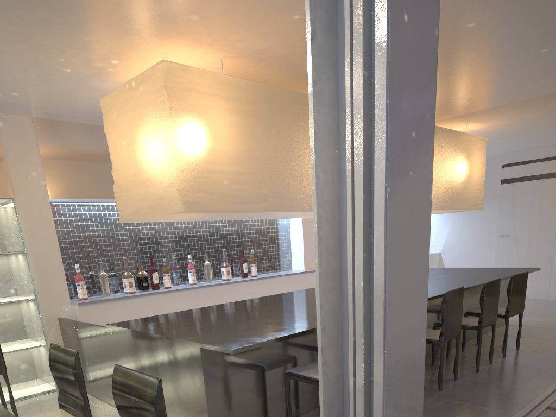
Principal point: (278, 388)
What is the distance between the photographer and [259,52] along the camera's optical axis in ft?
4.73

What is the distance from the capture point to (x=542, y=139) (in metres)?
3.28

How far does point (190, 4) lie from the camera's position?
1127 mm

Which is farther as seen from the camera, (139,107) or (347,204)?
(139,107)

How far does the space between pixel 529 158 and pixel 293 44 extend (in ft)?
10.6

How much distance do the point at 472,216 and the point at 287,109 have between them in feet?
10.4

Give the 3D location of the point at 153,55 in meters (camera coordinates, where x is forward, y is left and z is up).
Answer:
(1.41, 0.39, 1.05)

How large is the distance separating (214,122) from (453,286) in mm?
1397

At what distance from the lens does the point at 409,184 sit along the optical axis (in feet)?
2.47

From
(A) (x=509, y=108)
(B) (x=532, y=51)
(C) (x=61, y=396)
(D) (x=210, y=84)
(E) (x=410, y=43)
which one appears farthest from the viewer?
(A) (x=509, y=108)

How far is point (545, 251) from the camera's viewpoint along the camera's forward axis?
3842 mm

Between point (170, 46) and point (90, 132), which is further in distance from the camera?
point (90, 132)

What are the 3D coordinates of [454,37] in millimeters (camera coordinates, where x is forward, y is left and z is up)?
(1430, -566, 1121)

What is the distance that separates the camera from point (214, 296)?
270cm

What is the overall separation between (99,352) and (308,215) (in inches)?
51.9

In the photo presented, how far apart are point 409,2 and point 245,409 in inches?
43.8

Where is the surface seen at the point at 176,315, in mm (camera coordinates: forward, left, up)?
(1897, 432, 307)

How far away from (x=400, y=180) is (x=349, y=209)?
9 centimetres

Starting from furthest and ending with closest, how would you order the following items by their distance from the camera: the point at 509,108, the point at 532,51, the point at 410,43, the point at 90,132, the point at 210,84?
the point at 509,108, the point at 90,132, the point at 532,51, the point at 210,84, the point at 410,43

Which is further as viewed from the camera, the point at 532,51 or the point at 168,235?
the point at 168,235

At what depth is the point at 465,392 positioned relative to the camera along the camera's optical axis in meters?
1.86

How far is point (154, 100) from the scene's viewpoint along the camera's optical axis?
1362 mm

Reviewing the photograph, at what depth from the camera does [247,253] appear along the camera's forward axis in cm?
308
